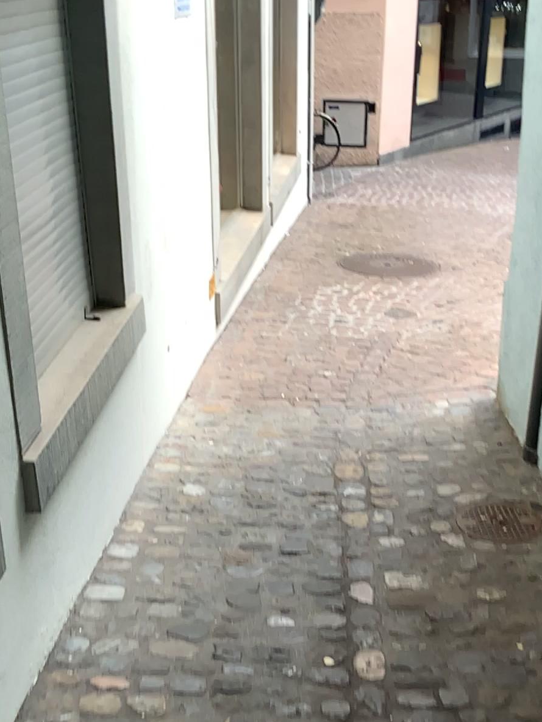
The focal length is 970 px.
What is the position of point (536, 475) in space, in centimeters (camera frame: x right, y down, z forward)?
(96, 42, 346)

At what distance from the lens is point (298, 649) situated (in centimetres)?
249

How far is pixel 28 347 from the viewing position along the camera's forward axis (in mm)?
2289

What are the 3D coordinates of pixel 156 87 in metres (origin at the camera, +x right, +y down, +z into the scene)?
(-0.37, -0.90, 3.25)

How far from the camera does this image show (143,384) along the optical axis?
336 cm

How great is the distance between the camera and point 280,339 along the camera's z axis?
5003 mm

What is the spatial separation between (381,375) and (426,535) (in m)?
1.53

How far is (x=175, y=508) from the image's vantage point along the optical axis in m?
3.24

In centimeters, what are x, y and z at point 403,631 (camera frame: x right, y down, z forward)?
(36, 73, 257)

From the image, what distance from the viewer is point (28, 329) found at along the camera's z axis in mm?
2333

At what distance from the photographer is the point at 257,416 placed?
4.09 meters

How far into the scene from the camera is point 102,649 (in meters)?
2.45

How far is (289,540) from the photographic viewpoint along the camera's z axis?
10.1ft

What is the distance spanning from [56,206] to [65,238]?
12 cm
